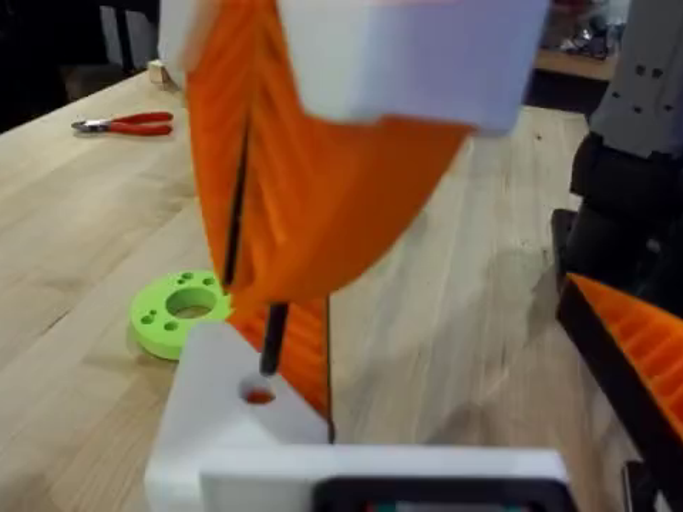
Is the camera closer to the spot at x=525, y=364 than to the spot at x=303, y=40?
A. No B. Yes

A

Tell me the distance between the camera and the spot at x=468, y=414.
A. 65.4 centimetres B. 120.8 centimetres C. 35.4 centimetres D. 223.1 centimetres

C

Estimate the depth separation of the spot at x=165, y=425 relative to the spot at x=534, y=30.
A. 5.7 centimetres B. 2.9 centimetres

B

The spot at x=332, y=174 is how far from the camera?
A. 5.7 centimetres B. 9.3 centimetres

B

